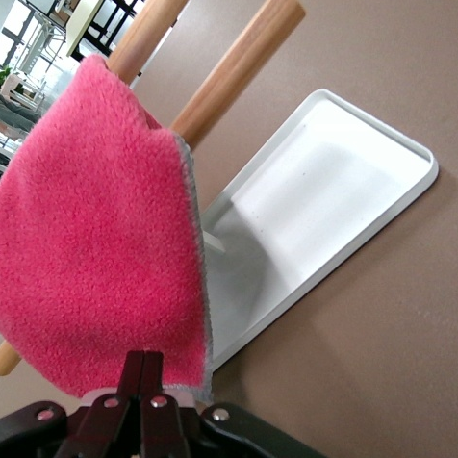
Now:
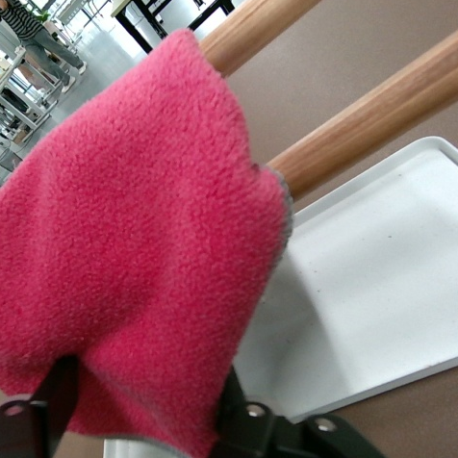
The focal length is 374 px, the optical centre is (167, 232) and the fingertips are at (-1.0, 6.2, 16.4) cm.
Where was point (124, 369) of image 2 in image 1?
[118, 303]
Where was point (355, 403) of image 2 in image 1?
[297, 301]
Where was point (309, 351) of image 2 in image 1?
[262, 277]
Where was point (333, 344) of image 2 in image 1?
[277, 265]
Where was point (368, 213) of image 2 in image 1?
[287, 160]
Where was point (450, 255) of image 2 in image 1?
[343, 174]
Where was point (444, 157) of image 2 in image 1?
[331, 103]
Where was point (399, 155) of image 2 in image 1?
[301, 110]
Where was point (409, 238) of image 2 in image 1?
[316, 170]
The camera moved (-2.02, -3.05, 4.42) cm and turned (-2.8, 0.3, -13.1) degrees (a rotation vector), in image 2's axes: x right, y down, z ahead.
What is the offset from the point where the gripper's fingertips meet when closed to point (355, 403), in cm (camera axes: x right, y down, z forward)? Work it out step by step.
Same point in image 1: (297, 301)
Lens distortion: small
Corrected for the turn = (297, 301) rotated by (2.8, -0.3, 13.1) degrees = (277, 309)
Shift in y = 309 - 403 = -94 px
Pixels from centre = 309 - 232 = 77 px
Depth = (focal length × move down - pixels from centre × move ahead) / shift = (374 × (-3.05) - 77 × 4.42) / (-94) = (-1140.7 - 340.34) / (-94) = -1481.04 / (-94) = 15.8 cm
Right of the camera ≈ 8.1 cm
Down from the camera ≈ 7.3 cm
From the fingertips = (right, down, depth) - fingertips = (8.1, 7.3, 15.8) - (-1.0, 6.2, 16.4) = (9.1, 1.1, -0.6) cm
Between the fingers? no
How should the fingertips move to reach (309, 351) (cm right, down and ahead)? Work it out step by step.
Same point in image 1: (262, 277)
Lens distortion: small
Corrected for the turn = (262, 277) rotated by (2.8, -0.3, 13.1) degrees = (249, 279)
Shift in y = 279 - 351 = -72 px
Pixels from centre = 279 - 232 = 47 px
Depth = (focal length × move down - pixels from centre × move ahead) / shift = (374 × (-3.05) - 47 × 4.42) / (-72) = (-1140.7 - 207.74) / (-72) = -1348.44 / (-72) = 18.7 cm
Right of the camera = (x - centre x) × depth / focal length = (309 - 167) × 18.7 / 374 = 7.1 cm
Down from the camera = (y - centre y) × depth / focal length = (351 - 232) × 18.7 / 374 = 5.9 cm
From the fingertips = (right, down, depth) - fingertips = (7.1, 5.9, 18.7) - (-1.0, 6.2, 16.4) = (8.1, -0.3, 2.3) cm
Between the fingers? no
